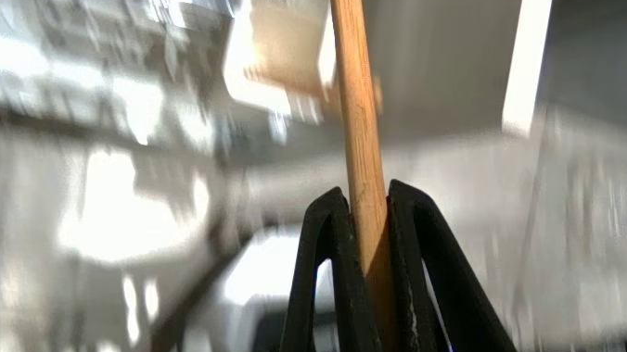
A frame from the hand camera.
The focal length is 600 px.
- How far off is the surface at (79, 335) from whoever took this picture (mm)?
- It's roughly 966 millimetres from the lens.
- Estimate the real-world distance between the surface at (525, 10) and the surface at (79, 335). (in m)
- 0.88 metres or so.
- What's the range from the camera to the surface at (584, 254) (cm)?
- Its depth is about 125 centimetres.
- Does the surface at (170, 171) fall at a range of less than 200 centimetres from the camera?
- Yes
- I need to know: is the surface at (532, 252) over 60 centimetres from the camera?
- Yes
